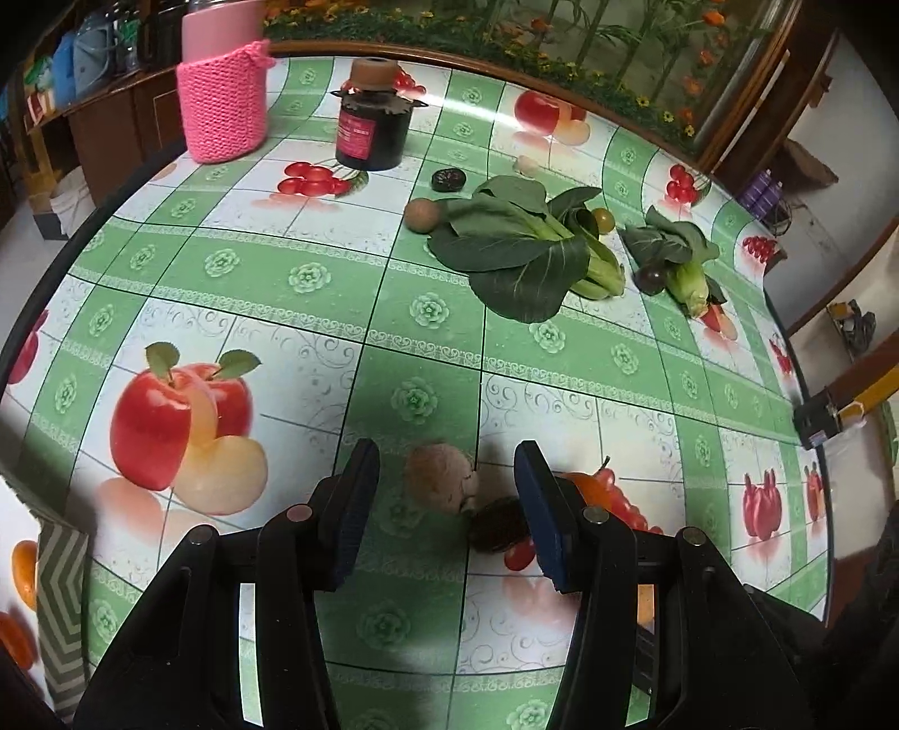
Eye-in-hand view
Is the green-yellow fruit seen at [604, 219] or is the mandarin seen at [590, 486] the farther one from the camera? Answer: the green-yellow fruit
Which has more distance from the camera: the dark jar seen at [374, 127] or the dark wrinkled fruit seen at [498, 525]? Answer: the dark jar
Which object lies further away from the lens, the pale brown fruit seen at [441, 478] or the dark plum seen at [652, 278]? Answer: the dark plum
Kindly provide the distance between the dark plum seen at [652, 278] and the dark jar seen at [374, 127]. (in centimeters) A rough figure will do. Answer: 24 cm
